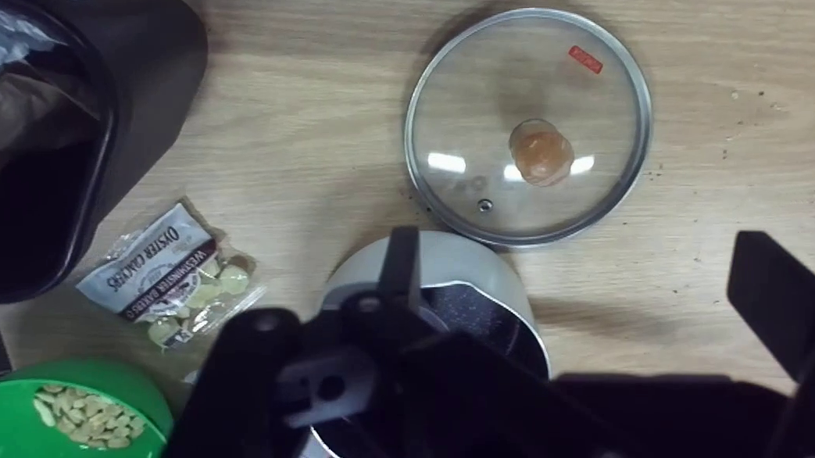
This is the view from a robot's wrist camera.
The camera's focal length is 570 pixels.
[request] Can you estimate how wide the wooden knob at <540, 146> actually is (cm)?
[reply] 3.3 centimeters.
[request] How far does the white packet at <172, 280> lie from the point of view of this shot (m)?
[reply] 0.391 meters.
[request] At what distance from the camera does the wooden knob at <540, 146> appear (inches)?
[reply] 13.1 inches.
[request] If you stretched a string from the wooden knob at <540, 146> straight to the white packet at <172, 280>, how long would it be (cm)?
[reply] 26.6 centimeters.
